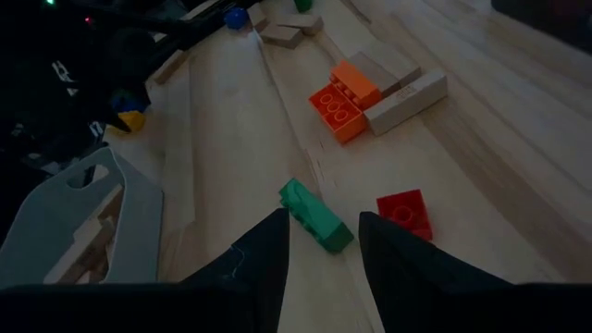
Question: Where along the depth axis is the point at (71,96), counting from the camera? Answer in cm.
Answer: 37.5 cm

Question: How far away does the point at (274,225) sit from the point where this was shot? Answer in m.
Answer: 0.089 m

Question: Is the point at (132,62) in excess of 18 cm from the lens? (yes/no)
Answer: yes

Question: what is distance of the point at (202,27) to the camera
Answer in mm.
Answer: 581 mm

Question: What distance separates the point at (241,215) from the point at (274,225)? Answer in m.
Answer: 0.223 m

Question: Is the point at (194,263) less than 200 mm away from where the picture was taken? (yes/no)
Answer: no

